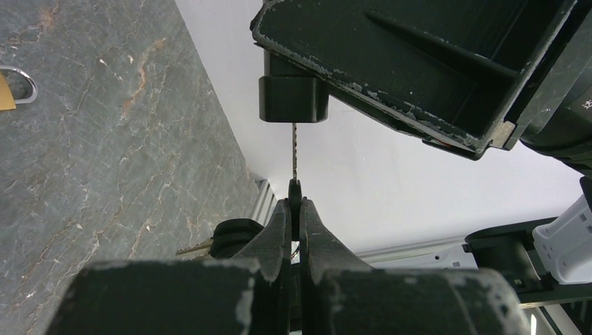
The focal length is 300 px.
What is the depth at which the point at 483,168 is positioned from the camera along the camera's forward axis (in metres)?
0.654

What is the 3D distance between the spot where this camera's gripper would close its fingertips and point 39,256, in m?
0.212

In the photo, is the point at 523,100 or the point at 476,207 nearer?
the point at 523,100

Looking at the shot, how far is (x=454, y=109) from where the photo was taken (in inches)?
3.91

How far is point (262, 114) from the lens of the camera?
11.2 centimetres

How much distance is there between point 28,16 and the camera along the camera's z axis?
0.258m

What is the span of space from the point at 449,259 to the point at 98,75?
45.6 centimetres

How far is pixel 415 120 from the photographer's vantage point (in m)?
0.093

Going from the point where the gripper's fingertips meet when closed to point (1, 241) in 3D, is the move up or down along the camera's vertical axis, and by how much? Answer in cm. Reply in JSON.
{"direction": "down", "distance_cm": 3.1}

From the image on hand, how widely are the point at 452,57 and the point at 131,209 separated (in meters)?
0.326

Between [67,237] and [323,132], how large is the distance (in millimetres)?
481

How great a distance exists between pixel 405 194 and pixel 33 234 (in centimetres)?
65.5

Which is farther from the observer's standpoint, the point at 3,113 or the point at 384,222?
the point at 384,222

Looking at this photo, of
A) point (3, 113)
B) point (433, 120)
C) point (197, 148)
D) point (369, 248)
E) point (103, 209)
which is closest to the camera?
point (433, 120)

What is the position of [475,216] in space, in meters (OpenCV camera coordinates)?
(0.419, 0.113, 0.721)

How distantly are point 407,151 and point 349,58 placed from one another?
1.926 ft

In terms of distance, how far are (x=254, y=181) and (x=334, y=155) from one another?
0.196m

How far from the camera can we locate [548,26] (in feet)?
0.283

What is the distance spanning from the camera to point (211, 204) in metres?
0.468

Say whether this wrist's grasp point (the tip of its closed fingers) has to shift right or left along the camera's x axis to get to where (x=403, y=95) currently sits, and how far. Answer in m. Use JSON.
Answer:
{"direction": "right", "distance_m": 0.036}

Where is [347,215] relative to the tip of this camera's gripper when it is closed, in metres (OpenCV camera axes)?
(0.117, 0.097, 0.602)

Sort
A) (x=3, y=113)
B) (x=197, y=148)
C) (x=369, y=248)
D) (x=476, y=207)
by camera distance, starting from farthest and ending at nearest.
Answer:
(x=369, y=248) → (x=476, y=207) → (x=197, y=148) → (x=3, y=113)

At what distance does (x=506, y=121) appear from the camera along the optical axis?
0.333 ft

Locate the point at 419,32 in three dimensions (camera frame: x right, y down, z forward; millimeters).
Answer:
(37, -42, 93)

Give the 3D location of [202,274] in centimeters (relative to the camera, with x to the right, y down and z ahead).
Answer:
(-1.1, 1.2, 3.3)

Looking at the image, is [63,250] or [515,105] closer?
[515,105]

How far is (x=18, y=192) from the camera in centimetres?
22.0
